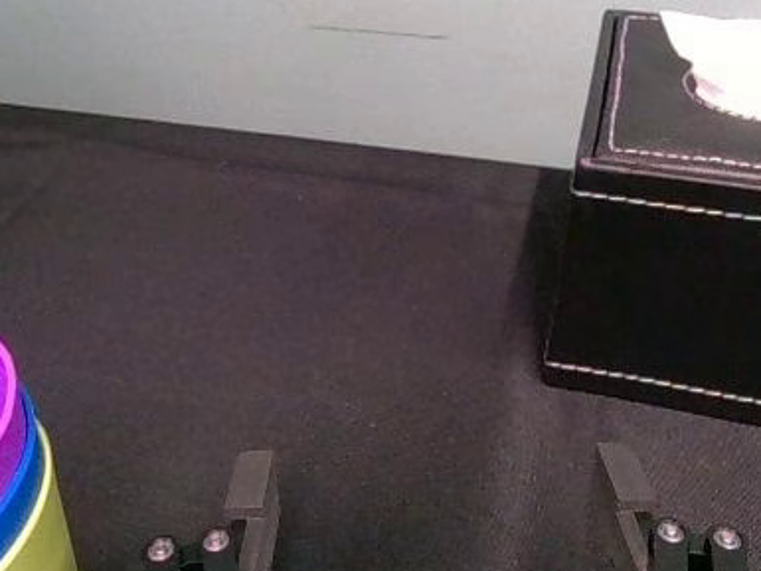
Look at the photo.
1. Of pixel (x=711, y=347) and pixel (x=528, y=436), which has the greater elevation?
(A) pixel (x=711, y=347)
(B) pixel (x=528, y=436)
A
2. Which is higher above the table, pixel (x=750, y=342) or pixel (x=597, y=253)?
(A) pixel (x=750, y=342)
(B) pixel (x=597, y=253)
B
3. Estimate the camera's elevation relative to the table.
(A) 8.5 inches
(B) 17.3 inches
A
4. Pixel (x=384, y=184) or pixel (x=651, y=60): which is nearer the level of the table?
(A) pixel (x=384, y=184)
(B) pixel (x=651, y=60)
A
